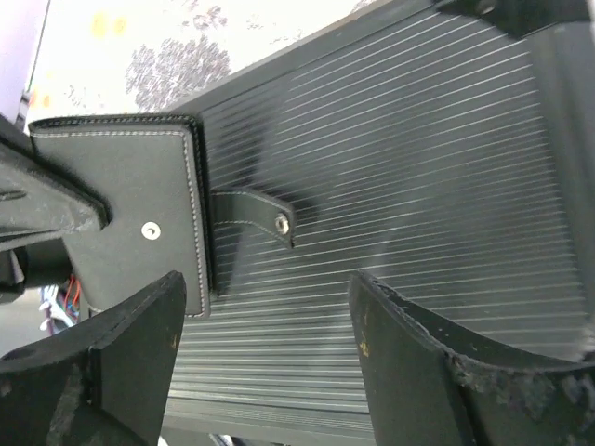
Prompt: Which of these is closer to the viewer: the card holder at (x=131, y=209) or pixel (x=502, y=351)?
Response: pixel (x=502, y=351)

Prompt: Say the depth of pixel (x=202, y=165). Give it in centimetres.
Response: 18.4 cm

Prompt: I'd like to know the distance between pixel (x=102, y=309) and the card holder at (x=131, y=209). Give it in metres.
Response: 0.066 m

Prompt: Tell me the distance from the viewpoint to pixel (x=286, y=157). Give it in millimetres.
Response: 206 mm

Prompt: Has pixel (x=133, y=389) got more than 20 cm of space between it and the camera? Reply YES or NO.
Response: NO

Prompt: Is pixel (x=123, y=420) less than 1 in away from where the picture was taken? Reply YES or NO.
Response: NO

